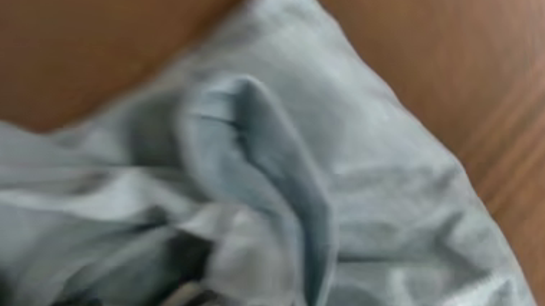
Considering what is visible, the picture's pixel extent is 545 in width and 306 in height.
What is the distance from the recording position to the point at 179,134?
19.2 cm

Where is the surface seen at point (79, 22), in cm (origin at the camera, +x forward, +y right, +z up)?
(22.2, -8.5, 5.8)

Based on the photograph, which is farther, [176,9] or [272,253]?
[176,9]

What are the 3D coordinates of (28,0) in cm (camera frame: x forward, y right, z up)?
(22.3, -10.7, 6.7)

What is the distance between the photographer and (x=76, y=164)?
0.662ft

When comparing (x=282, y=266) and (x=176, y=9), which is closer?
(x=282, y=266)

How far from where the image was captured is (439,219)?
19.5 cm

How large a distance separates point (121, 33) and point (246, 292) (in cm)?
12.7

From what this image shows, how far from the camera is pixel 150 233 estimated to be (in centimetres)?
19.9

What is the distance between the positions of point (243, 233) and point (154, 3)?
11.0 cm

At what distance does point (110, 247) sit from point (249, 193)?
61mm

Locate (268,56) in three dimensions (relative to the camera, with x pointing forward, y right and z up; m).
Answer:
(0.192, -0.001, 0.039)

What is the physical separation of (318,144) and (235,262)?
57 mm

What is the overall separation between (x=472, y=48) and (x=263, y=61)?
0.309 ft

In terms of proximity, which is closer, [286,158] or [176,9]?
[286,158]

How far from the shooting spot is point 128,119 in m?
0.208

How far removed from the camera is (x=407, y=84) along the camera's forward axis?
0.208 metres

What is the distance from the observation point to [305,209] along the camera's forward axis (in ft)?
0.624

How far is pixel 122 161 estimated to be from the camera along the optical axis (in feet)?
0.679

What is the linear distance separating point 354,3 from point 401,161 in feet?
0.241

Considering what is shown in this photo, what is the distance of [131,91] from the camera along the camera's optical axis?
225mm
